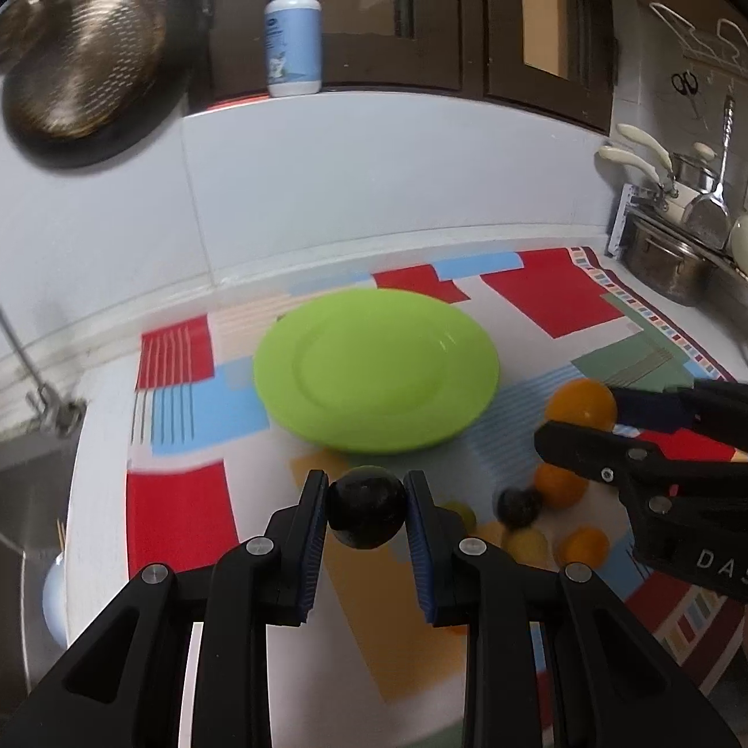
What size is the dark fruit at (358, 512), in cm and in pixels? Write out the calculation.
True size ≈ 2.7 cm
Endpoints: (332, 530), (402, 483)
Apparent size = √((402 - 332)² + (530 - 483)²) = 84 px
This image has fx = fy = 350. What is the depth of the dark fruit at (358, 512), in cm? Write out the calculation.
Distance from the camera = focal length · true size / apparent size = 350 · 2.7 / 84 = 11.3 cm
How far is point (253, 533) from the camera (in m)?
0.213
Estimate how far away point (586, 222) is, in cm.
51.5
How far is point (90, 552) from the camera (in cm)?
18.9
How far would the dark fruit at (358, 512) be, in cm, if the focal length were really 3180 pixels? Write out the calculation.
Distance from the camera = focal length · true size / apparent size = 3180 · 2.7 / 84 = 102.2 cm
